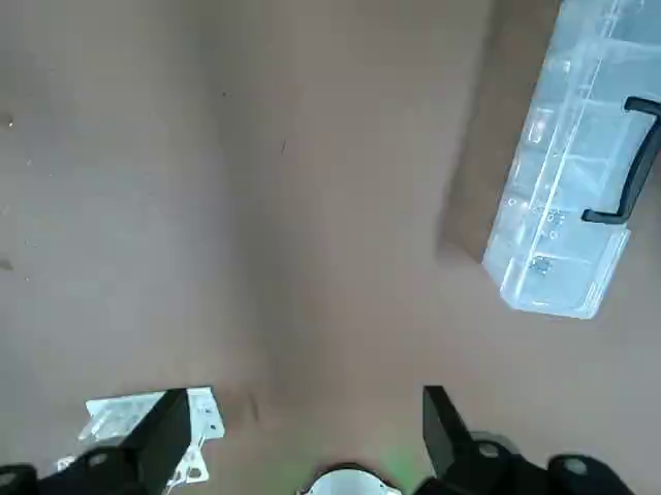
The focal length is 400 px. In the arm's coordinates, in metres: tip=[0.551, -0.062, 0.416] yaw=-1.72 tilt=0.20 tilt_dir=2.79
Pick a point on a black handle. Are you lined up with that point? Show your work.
Black handle: pixel (641, 169)
Going straight down, the gripper lands at: (338, 197)
Error right in the picture ≈ 0.319 m
Error up in the picture ≈ 0.050 m
Picture right, in the arm's axes = (cos(yaw), sin(yaw)) = (cos(-1.72), sin(-1.72)) = (-0.149, -0.989)
Picture up, in the arm's axes = (-sin(yaw), cos(yaw)) = (0.989, -0.149)
Move = error right · picture right + error up · picture up = 0.319 · (-0.149, -0.989) + 0.050 · (0.989, -0.149) = (0.002, -0.323) m
New position = tip + move = (0.551, -0.062) + (0.002, -0.323) = (0.553, -0.385) m
Distance to move = √(0.002² + (-0.323)²) = 0.323 m
Lined up (within 0.02 m)? 0.323 ≥ 0.02, so no
